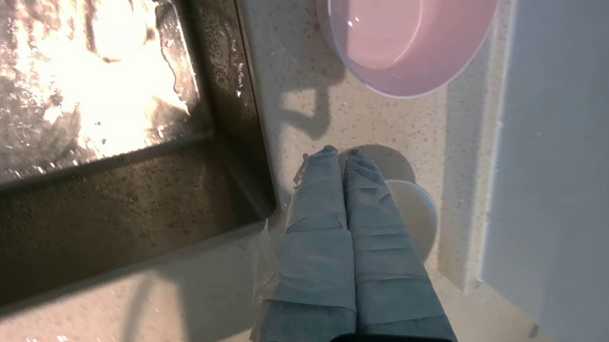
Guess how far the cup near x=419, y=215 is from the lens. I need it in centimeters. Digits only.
30.5
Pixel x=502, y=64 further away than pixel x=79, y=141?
No.
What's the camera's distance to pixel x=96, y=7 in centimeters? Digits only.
38.3
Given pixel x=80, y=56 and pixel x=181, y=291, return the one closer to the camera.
pixel x=181, y=291
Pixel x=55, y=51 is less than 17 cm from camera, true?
No.
